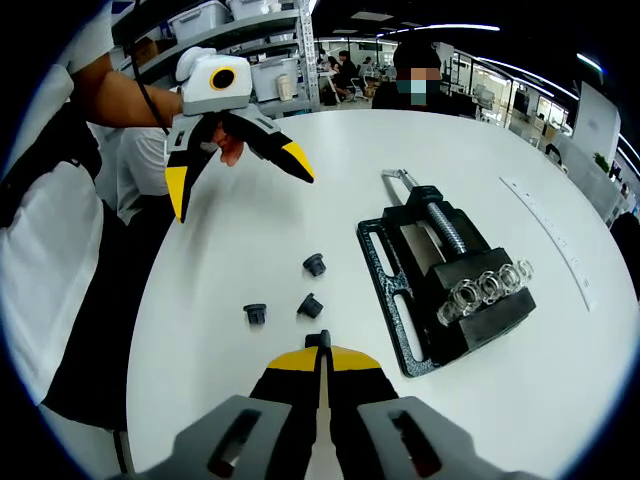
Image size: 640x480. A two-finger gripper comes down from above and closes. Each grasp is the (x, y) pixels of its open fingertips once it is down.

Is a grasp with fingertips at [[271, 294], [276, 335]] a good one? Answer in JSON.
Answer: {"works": false, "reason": "slips"}

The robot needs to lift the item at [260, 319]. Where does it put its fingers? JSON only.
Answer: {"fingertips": [[256, 297], [259, 338]]}

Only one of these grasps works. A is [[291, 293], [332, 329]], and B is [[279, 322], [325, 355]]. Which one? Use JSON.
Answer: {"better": "A", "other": "misses"}

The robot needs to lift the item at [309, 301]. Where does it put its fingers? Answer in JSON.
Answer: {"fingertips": [[284, 317], [335, 302]]}

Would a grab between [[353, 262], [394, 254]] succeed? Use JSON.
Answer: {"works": false, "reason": "misses"}

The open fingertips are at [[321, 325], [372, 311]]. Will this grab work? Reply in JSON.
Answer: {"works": false, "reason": "misses"}

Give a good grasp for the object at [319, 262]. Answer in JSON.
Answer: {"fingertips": [[292, 273], [337, 265]]}

